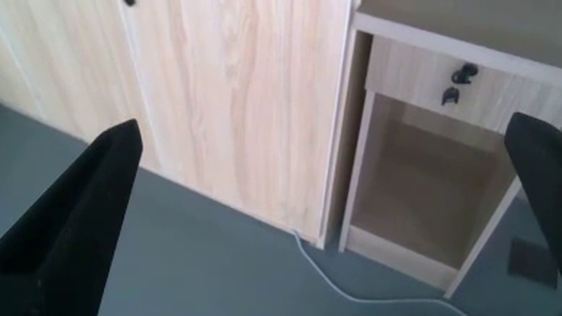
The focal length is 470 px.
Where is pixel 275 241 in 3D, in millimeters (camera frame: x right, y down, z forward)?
(-18, 210, 1202)

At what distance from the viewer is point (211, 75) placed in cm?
90.7

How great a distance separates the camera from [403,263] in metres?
1.128

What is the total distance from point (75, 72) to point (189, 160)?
0.335m

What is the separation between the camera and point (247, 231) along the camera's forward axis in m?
1.216

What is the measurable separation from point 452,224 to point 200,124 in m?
0.620

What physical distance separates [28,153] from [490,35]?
4.017 feet

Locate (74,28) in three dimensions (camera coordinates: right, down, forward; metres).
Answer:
(-0.436, -0.273, 0.991)

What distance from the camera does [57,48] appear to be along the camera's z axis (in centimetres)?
106.9

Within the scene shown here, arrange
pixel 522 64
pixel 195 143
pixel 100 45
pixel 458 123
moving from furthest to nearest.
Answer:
pixel 458 123 > pixel 195 143 > pixel 100 45 > pixel 522 64

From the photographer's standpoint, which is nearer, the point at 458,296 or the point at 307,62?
the point at 307,62

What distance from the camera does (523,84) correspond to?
0.668m

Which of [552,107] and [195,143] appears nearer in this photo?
[552,107]

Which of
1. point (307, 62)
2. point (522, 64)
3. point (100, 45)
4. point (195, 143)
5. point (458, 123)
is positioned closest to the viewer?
point (522, 64)

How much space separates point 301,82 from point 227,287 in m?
0.552

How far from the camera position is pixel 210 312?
1089 mm

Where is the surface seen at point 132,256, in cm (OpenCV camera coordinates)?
(-36.7, 24.0, 116.7)

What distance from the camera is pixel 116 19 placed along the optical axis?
0.915 metres

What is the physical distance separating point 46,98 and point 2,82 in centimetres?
16.6

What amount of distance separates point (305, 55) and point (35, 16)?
63.8 cm

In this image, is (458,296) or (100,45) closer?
(100,45)

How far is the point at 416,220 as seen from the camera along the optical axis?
44.16 inches

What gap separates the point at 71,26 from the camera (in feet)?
3.255
